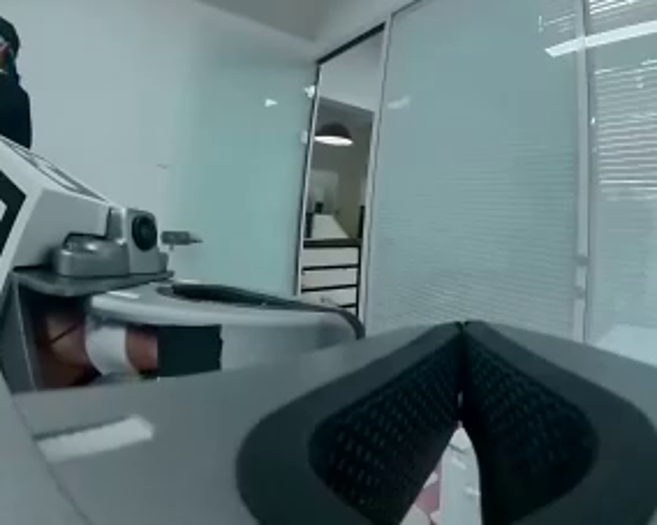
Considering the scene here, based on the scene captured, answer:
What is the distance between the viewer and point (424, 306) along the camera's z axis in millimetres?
1513

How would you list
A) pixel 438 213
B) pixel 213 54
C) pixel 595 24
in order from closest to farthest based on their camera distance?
pixel 595 24, pixel 438 213, pixel 213 54

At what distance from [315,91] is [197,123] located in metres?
0.841

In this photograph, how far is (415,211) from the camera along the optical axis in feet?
4.985

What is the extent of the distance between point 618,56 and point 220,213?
92.04 inches

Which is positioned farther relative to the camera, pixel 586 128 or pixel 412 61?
pixel 412 61

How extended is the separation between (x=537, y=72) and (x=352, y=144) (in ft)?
5.256

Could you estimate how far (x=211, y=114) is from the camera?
223.0 centimetres

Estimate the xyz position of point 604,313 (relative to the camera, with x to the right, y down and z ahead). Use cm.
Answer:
(77.1, 20.2, 83.0)

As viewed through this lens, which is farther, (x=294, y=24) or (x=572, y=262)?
(x=294, y=24)

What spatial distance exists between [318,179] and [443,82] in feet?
4.450

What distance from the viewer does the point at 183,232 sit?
2.332 m

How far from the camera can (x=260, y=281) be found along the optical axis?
2589 mm

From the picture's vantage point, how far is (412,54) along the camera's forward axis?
146.3cm

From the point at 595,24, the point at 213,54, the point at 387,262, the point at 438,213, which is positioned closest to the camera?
the point at 595,24

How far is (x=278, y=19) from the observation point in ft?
7.206

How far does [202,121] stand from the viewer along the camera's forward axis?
2.224 meters

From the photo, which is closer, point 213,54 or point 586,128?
point 586,128

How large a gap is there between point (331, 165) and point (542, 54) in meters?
1.794

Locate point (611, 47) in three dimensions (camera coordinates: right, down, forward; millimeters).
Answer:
(814, -623, 665)

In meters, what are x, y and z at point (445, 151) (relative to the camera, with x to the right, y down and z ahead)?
(0.460, -0.446, 1.329)

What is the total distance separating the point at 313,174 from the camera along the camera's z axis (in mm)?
2521

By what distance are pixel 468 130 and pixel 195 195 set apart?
1.768 m
